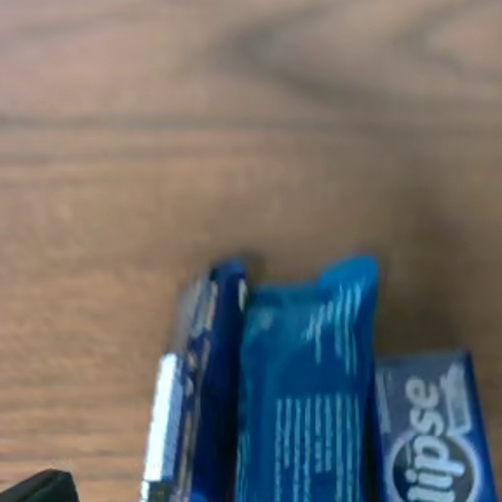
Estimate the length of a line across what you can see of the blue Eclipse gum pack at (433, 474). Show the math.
Real size ≈ 3.6 cm
Edge pixels: (379, 481), (490, 468)
Size in pixels = √((490 − 379)² + (481 − 468)²) = 112 px
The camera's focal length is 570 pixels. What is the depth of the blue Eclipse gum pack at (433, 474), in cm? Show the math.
Depth = focal length × real size ÷ size in pixels = 570 × 3.6 ÷ 112 = 18.3 cm
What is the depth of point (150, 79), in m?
0.272
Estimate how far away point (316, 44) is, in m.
0.276
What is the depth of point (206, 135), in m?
0.260
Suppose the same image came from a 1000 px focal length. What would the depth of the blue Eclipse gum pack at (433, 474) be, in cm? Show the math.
Depth = focal length × real size ÷ size in pixels = 1000 × 3.6 ÷ 112 = 32.1 cm
